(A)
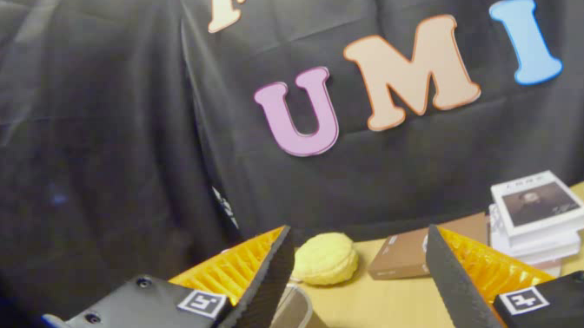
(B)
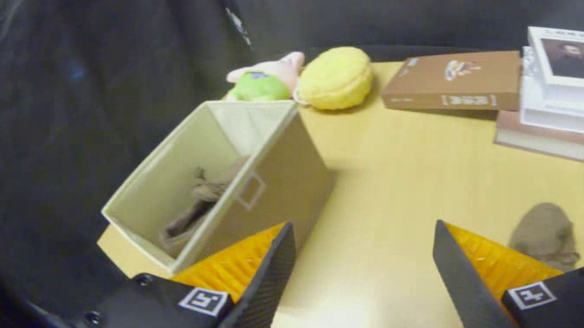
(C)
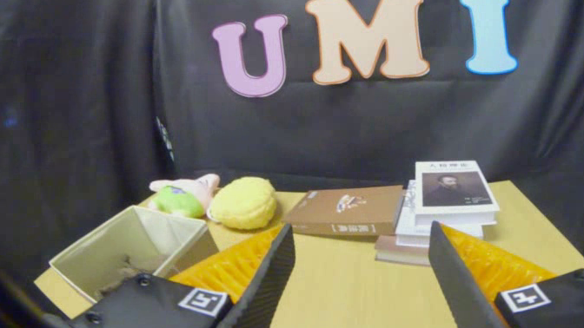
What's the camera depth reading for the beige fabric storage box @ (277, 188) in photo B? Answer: Approximately 33.9 cm.
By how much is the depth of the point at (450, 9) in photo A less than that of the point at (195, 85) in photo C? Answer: 47.4 cm.
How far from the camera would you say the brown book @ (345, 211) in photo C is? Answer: Approximately 63.6 cm.
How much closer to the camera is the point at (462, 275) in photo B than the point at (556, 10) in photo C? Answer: 35.7 cm.
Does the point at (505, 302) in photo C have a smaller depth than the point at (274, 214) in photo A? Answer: Yes.
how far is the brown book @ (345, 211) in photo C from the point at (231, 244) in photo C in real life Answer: Approximately 29.4 cm.
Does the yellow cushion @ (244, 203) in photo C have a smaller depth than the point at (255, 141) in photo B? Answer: No.
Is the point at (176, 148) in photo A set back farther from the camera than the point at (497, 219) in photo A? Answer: Yes.
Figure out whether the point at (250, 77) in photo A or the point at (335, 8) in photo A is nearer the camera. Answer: The point at (335, 8) in photo A.
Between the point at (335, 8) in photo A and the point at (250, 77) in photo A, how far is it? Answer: Approximately 45.6 cm.
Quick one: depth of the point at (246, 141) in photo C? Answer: Approximately 111.8 cm.
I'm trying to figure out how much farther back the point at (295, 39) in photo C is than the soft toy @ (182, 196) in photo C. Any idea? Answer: Approximately 12.9 cm.
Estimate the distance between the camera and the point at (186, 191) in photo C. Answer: Approximately 76.5 cm.
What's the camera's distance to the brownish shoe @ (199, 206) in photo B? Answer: Approximately 44.4 cm.
